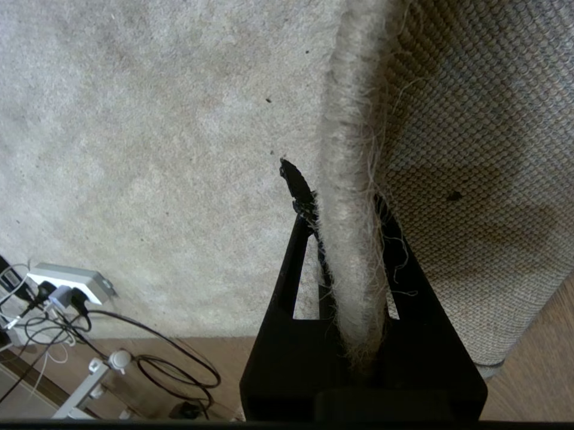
Give the depth of the backing at pixel (523, 119) relative to the camera. I need it in cm.
roughly 11.5 centimeters
Give the depth of the white power strip at pixel (66, 283) relative to the camera. I need it in cm.
roughly 68.6 centimeters
Give the depth of the spot at (31, 33) relative to the camera. I need it in cm.
roughly 38.6 centimeters
Give the depth of the spot at (244, 22) relative to the camera. I need it in cm.
roughly 27.7 centimeters
